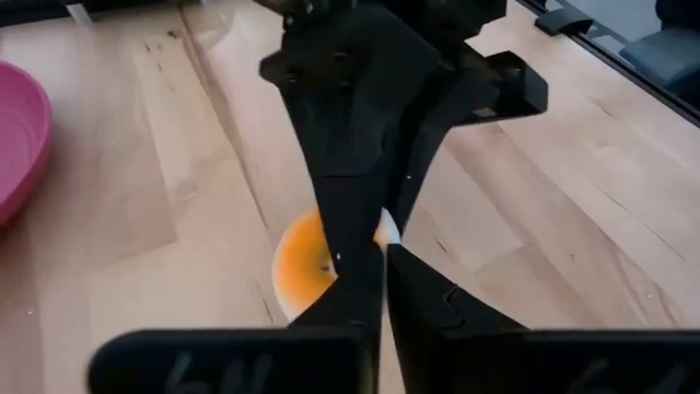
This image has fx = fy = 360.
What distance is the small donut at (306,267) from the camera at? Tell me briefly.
The small donut at (306,267) sits 12.5 centimetres from the camera.
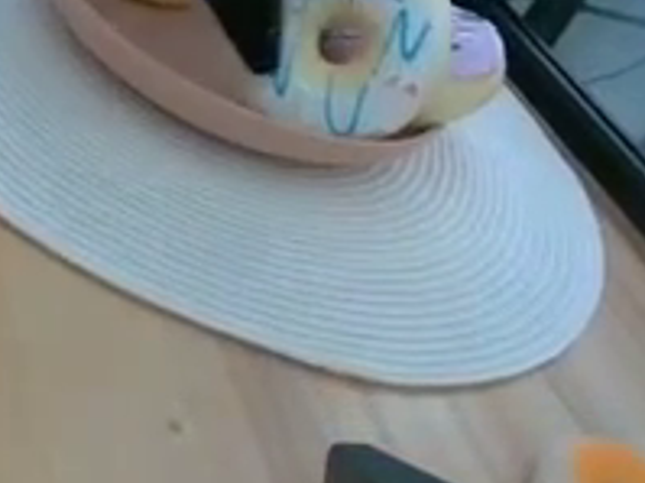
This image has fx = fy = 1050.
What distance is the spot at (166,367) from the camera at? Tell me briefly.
The spot at (166,367) sits 31.6 centimetres from the camera.
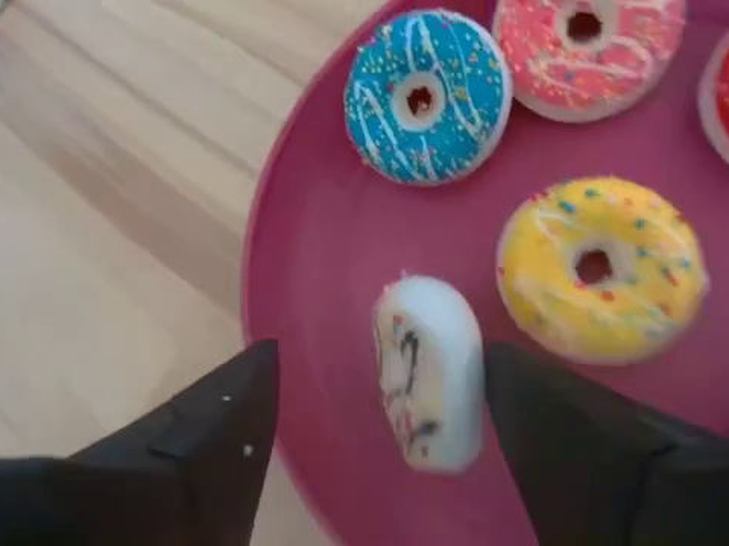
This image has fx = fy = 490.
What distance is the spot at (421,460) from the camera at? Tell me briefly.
The spot at (421,460) sits 11.8 centimetres from the camera.
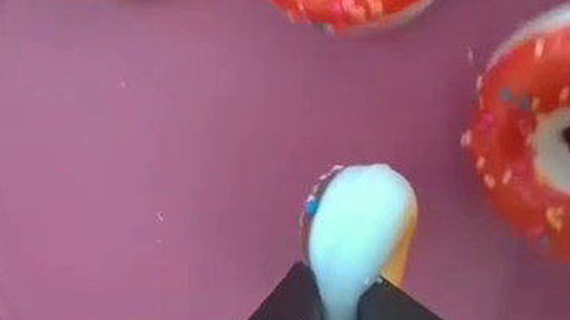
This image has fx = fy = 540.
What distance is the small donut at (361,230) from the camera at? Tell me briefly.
The small donut at (361,230) sits 9.2 centimetres from the camera.
